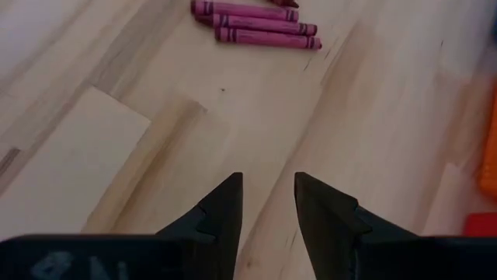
**I need the approach-axis distance from the fingertips to the pink crayon near (216, 20).**
Around 93 mm

**Compute the distance along the gripper's forward axis from the finger tips to the magenta crayon near (238, 36).**
Around 94 mm

**in gripper-cam coordinates, is the pink crayon near (216, 20) an up move or a down move?**
Up

**For alignment with the magenta crayon near (238, 36), how should the TCP move across and up or down in its own frame?**
Left: 18 mm, then up: 65 mm

**Is the pink crayon near (216, 20) on the left or right of the gripper as seen in the photo?**
Left

